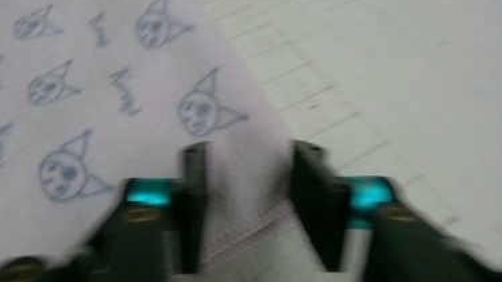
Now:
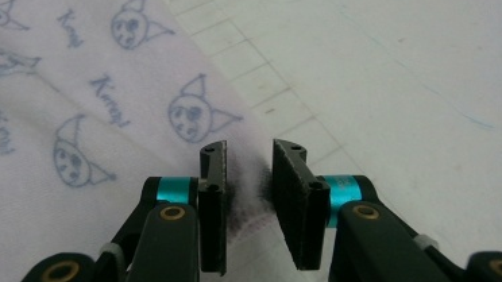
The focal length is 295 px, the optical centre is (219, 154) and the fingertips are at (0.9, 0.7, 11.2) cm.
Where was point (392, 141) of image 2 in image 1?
[438, 138]
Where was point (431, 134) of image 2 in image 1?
[478, 132]
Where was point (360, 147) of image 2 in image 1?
[406, 143]
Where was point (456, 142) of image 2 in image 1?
out of view
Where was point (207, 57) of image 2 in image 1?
[245, 57]
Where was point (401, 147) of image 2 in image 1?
[448, 144]
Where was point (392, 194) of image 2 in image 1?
[441, 190]
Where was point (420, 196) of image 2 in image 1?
[471, 192]
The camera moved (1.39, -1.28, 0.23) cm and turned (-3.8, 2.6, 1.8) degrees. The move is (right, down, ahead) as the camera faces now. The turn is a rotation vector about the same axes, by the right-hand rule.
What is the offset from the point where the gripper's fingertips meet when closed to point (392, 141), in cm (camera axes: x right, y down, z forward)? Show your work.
Match in image 1: (438, 138)
Lens distortion: small
With the camera's turn undone = (438, 138) rotated by (3.8, -2.6, -1.8) degrees = (418, 113)
Shift in y = 113 - 141 = -28 px
Pixels from centre = 113 - 154 = -41 px
Depth = (focal length * move down - pixels from centre * move ahead) / shift = (295 * (-1.28) - (-41) * 0.23) / (-28) = (-377.6 - (-9.43)) / (-28) = -368.17 / (-28) = 13.1 cm
Right of the camera = (x - centre x) * depth / focal length = (392 - 219) * 13.1 / 295 = 7.7 cm
Down from the camera = (y - centre y) * depth / focal length = (141 - 154) * 13.1 / 295 = -0.6 cm
From the fingertips = (right, down, depth) - fingertips = (7.7, -0.6, 13.1) - (0.9, 0.7, 11.2) = (6.8, -1.3, 1.9) cm
If I closed now, would that point be between the fingertips? no
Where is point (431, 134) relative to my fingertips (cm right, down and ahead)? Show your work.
Match in image 1: (478, 132)
Lens distortion: small
With the camera's turn undone = (478, 132) rotated by (3.8, -2.6, -1.8) degrees = (456, 106)
Shift in y = 106 - 134 = -28 px
Pixels from centre = 106 - 154 = -48 px
Depth = (focal length * move down - pixels from centre * move ahead) / shift = (295 * (-1.28) - (-48) * 0.23) / (-28) = (-377.6 - (-11.04)) / (-28) = -366.56 / (-28) = 13.1 cm
Right of the camera = (x - centre x) * depth / focal length = (431 - 219) * 13.1 / 295 = 9.4 cm
Down from the camera = (y - centre y) * depth / focal length = (134 - 154) * 13.1 / 295 = -0.9 cm
From the fingertips = (right, down, depth) - fingertips = (9.4, -0.9, 13.1) - (0.9, 0.7, 11.2) = (8.5, -1.6, 1.9) cm
If I closed now, would that point be between the fingertips? no
